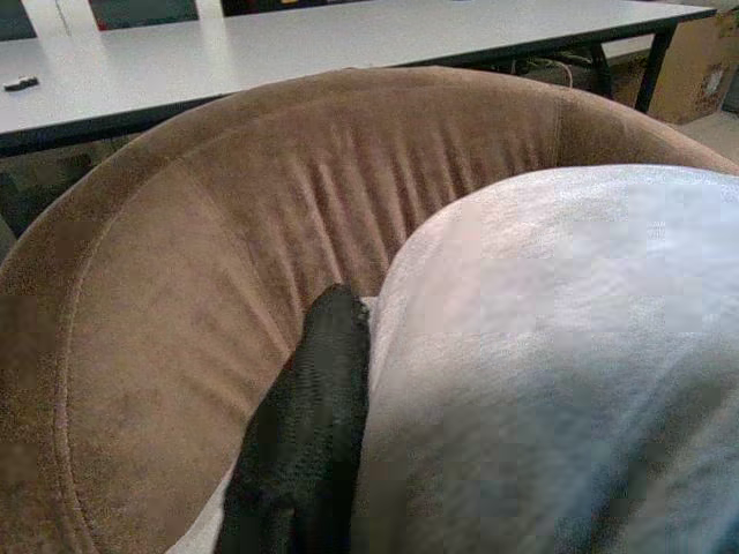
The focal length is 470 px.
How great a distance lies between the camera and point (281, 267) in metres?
0.519

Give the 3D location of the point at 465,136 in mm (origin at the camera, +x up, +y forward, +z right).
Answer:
(179, 592, 116)

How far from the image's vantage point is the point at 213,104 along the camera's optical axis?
532mm

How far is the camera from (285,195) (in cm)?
51.9

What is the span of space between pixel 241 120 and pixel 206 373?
0.273m

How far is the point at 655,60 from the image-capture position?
39.63 inches

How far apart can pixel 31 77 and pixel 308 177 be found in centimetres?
50.4

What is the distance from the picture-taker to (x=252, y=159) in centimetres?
50.5

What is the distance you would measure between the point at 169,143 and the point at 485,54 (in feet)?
1.667

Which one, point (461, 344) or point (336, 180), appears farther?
point (336, 180)

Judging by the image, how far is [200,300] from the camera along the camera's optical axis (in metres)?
0.443

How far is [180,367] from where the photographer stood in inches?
16.08

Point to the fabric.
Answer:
(553, 368)

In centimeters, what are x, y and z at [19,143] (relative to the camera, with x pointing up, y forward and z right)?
(15.0, 51.7, -39.1)

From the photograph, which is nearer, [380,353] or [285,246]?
[380,353]

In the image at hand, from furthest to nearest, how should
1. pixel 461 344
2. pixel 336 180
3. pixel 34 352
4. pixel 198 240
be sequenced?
pixel 336 180, pixel 198 240, pixel 34 352, pixel 461 344

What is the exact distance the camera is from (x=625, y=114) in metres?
0.601
